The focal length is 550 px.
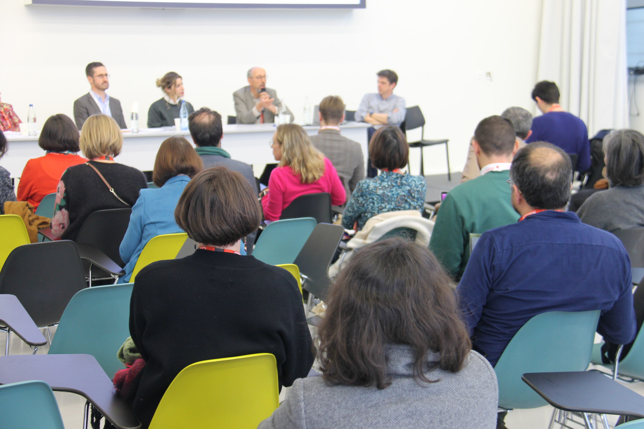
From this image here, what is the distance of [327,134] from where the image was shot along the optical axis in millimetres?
3740

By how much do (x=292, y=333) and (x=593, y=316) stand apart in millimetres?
821

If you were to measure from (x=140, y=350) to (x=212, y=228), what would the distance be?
333mm

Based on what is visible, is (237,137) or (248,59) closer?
(237,137)

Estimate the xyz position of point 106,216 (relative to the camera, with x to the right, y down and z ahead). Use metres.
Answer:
(-0.98, 0.01, 2.50)

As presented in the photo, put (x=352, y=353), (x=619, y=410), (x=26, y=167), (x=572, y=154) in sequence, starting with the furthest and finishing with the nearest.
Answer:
(x=572, y=154)
(x=26, y=167)
(x=619, y=410)
(x=352, y=353)

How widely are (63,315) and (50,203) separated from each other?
1.57 meters

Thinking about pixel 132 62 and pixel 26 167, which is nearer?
pixel 26 167

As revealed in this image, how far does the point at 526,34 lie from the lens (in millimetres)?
7422

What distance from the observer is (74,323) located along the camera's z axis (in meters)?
1.53

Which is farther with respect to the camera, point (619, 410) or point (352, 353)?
point (619, 410)

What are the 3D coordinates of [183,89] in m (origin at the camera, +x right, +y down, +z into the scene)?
(-1.37, -1.24, 5.44)

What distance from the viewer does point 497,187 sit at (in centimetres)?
205

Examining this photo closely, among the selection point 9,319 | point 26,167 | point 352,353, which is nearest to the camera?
point 352,353

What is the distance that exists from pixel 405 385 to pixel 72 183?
2074 millimetres

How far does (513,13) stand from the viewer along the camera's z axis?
24.0 ft

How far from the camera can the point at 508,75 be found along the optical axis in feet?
24.6

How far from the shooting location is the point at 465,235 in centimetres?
204

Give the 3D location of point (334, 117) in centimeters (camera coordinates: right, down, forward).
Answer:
(9, -68, 385)

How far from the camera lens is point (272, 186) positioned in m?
3.07

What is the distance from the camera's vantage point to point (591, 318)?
148 cm

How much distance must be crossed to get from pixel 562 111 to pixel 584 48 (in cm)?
319

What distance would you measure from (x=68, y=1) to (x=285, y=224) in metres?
4.33
